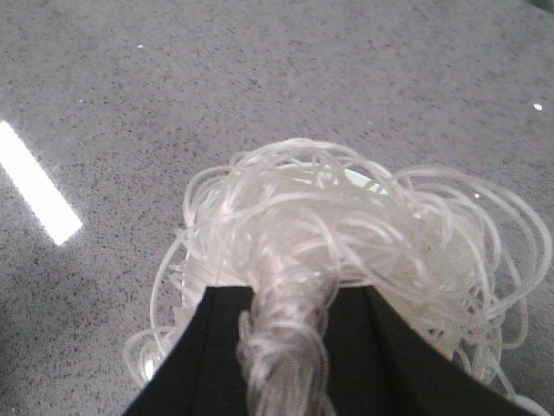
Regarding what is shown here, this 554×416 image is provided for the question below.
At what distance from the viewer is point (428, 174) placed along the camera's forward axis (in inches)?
14.61

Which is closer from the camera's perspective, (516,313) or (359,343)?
(359,343)

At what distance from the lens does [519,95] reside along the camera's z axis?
400 mm

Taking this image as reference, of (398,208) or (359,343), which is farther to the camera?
(398,208)

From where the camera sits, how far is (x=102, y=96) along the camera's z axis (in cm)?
46.7

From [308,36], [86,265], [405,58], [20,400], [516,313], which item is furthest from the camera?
[308,36]

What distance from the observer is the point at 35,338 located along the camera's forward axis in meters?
0.361

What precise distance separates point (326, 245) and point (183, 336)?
0.055m

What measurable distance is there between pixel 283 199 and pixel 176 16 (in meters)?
0.438

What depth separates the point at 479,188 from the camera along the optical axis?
0.362 m

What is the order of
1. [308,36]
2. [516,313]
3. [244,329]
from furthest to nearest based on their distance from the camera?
1. [308,36]
2. [516,313]
3. [244,329]

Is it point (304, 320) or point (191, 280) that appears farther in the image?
point (191, 280)

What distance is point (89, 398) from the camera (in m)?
0.336

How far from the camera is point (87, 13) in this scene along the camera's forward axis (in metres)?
0.529

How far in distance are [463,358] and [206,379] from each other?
26.8 cm

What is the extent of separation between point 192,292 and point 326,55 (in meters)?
0.356

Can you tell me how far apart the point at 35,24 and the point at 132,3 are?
0.119m

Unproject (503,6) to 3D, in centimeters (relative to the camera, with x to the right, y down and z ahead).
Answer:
(22.7, -20.2, 44.8)

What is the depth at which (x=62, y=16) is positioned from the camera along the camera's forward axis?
53.2 cm

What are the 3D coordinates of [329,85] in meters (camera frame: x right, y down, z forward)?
(0.051, -0.120, 0.434)

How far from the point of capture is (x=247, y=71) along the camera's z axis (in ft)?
1.495

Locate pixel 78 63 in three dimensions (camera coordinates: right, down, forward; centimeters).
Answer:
(-21.8, -15.9, 49.3)

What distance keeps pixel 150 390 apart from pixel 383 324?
45 mm
